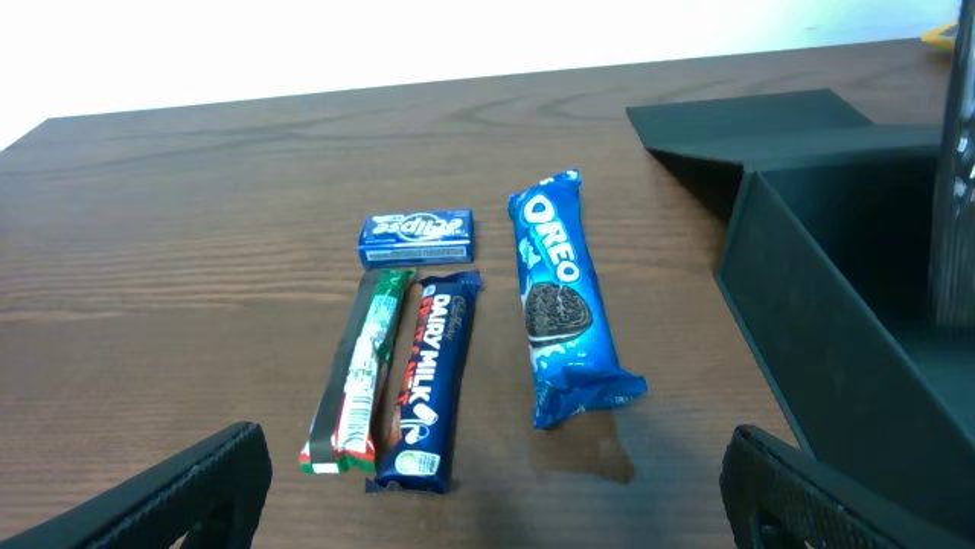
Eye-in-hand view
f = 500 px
Aligning the TCP with the Oreo packet at (584, 382) requires a shift to the right.
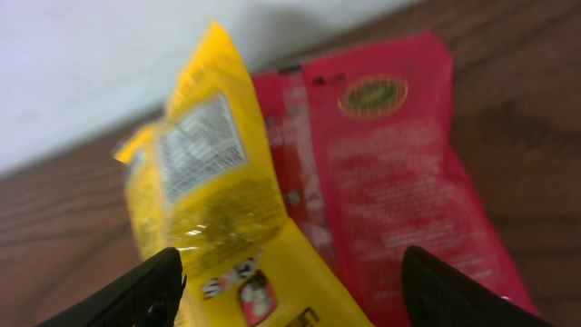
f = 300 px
Aligning the TCP with the red snack packet at (374, 112) requires a shift to the right.
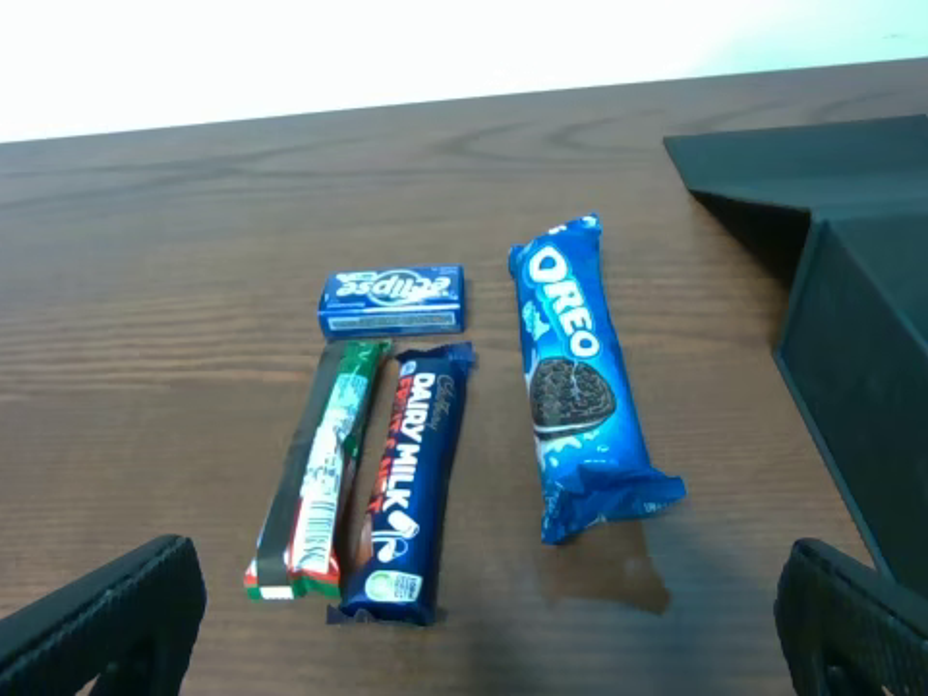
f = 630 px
Aligning the TCP with the dark blue wrapper at (391, 586) requires a shift to the left.
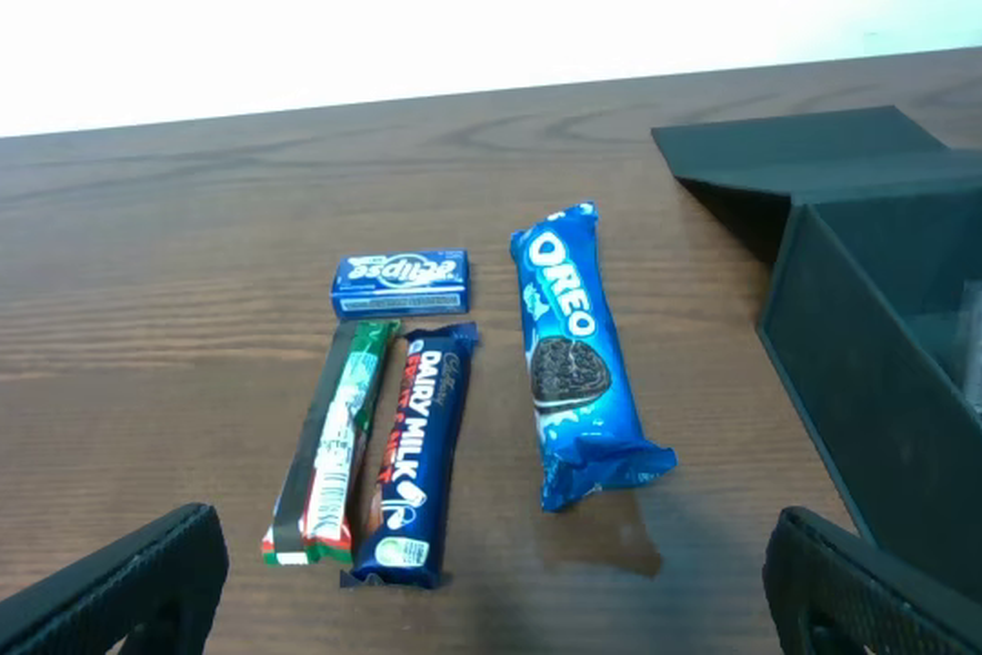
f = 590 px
Aligning the TCP with the dark blue wrapper at (402, 548) requires a shift to the left.
